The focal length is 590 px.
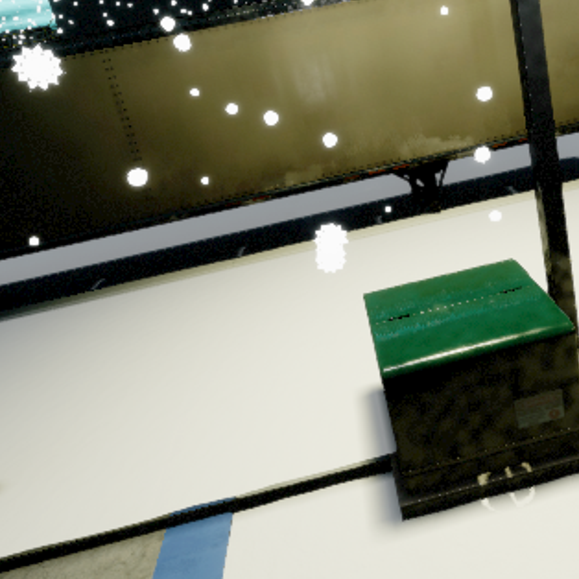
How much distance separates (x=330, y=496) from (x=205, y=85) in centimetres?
597

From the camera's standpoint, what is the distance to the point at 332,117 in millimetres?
8556

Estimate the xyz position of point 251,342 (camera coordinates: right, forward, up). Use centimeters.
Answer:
(-38, 713, -53)

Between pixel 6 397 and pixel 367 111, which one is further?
pixel 367 111

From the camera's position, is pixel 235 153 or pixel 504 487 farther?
pixel 235 153

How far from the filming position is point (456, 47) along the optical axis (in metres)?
8.05

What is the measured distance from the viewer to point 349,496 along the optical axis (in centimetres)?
475

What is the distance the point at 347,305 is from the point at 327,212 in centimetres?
491

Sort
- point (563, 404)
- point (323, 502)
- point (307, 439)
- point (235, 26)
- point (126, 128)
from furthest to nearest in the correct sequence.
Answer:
point (126, 128), point (235, 26), point (307, 439), point (323, 502), point (563, 404)

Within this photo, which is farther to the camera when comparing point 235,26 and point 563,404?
point 235,26

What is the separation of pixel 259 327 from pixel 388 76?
4067 mm

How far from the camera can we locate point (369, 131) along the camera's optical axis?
863cm

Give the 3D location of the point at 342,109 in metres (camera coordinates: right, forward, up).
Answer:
(0.78, 8.50, 2.71)

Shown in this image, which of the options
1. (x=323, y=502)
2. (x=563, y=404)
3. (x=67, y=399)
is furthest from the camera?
(x=67, y=399)

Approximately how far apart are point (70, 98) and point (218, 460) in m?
5.77

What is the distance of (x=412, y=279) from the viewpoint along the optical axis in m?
7.46

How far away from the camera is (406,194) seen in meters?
11.7

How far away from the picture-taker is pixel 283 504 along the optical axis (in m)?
4.90

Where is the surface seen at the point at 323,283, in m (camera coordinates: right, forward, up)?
(0.50, 8.09, 0.14)

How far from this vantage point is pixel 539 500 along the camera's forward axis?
4.14 meters

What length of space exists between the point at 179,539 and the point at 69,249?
10.4 metres

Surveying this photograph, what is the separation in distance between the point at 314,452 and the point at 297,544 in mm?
730

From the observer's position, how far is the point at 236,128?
868cm
